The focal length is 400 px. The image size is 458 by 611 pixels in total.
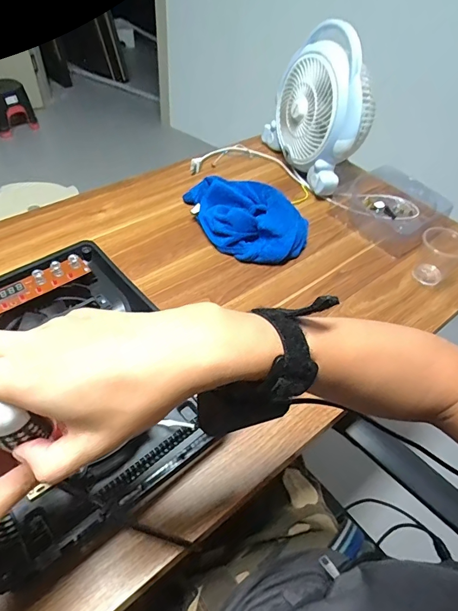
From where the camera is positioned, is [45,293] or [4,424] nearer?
[4,424]

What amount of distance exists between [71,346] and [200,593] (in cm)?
41.3

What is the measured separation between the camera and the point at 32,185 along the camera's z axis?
1.27 metres

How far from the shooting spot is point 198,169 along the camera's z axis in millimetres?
843

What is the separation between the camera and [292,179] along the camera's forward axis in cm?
85.8

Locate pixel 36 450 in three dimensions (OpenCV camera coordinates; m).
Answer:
(-0.109, 0.082, 0.227)

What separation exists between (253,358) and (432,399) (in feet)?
0.50

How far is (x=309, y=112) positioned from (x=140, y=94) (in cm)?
217.1

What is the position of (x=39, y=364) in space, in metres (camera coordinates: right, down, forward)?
(-0.102, 0.032, 0.216)

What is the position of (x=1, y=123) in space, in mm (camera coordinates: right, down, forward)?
(-1336, -1071, 2370)

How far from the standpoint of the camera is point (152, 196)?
0.77m

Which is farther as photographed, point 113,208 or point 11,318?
point 113,208

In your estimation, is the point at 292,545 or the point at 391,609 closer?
the point at 391,609

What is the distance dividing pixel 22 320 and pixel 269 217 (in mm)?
403

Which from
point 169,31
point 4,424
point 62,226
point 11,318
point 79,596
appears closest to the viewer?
point 4,424

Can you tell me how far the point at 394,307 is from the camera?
61.4 cm

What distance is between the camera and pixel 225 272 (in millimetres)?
644

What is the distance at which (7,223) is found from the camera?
27.15 inches

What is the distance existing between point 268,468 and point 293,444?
0.04 meters

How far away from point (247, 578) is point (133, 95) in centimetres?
277.6

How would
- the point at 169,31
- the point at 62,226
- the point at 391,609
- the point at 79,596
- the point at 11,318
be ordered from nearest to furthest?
the point at 391,609
the point at 79,596
the point at 11,318
the point at 62,226
the point at 169,31

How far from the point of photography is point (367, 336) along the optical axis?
0.972 ft

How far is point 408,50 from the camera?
3.375 ft
